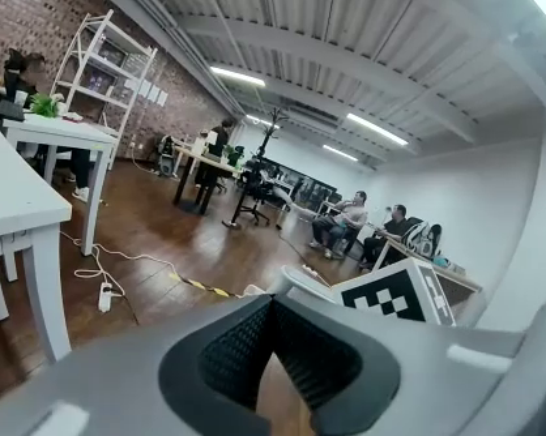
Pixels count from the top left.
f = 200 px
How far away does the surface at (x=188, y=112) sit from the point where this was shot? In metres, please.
4.40m
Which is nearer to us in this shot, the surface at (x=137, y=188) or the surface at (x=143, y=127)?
the surface at (x=137, y=188)
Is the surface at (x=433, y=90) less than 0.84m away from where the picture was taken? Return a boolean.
false
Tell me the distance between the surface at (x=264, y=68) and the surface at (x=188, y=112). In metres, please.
2.22m
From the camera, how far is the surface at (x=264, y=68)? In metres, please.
3.64m
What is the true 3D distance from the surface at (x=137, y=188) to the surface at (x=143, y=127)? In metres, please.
1.83m
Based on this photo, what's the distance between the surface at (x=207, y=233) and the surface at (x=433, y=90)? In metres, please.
3.43m
